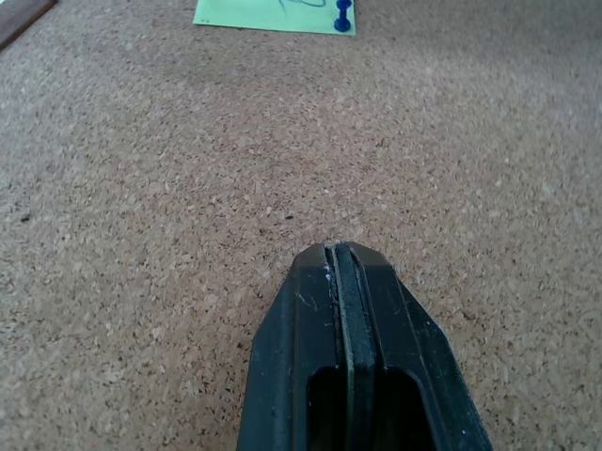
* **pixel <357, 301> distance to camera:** 2.7 in
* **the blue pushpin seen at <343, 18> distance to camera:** 6.5 in
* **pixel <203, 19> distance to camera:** 6.4 in
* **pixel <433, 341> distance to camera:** 2.5 in
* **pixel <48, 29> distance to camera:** 6.1 in
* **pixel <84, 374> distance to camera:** 3.4 in
